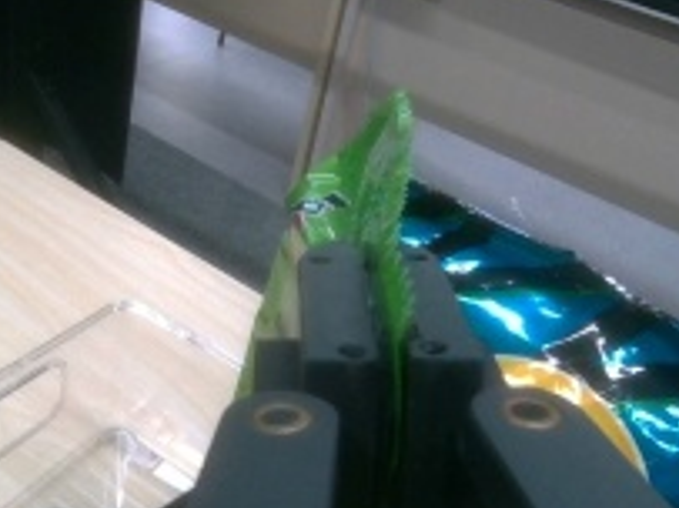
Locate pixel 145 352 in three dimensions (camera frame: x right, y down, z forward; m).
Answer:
(-0.105, 0.053, 0.387)

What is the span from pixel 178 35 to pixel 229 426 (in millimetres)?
2702

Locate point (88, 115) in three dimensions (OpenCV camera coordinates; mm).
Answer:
(-491, -271, 1391)

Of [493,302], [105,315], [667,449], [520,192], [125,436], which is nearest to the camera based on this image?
[667,449]

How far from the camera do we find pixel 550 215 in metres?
2.091

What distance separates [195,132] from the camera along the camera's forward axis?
201.1 centimetres

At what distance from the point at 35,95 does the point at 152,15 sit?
1437mm

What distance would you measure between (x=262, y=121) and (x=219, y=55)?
505 millimetres

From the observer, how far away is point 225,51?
99.99 inches

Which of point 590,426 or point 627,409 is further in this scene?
point 627,409

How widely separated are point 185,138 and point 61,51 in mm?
629

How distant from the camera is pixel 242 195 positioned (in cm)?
178.2

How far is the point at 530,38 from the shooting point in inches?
55.29

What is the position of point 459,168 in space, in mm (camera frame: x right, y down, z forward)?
(354, -254, 2194)

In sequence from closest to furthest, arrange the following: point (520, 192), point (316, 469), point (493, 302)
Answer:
1. point (316, 469)
2. point (493, 302)
3. point (520, 192)

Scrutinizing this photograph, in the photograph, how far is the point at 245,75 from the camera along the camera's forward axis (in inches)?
94.77

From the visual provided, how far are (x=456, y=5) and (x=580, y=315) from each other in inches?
54.85

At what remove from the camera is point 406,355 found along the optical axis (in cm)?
7.8

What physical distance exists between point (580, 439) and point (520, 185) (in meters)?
2.205

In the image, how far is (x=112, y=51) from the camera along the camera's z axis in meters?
1.296

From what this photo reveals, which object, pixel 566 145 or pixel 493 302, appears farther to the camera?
pixel 566 145

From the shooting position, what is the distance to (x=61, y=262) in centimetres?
43.4

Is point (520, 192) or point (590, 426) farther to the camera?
point (520, 192)
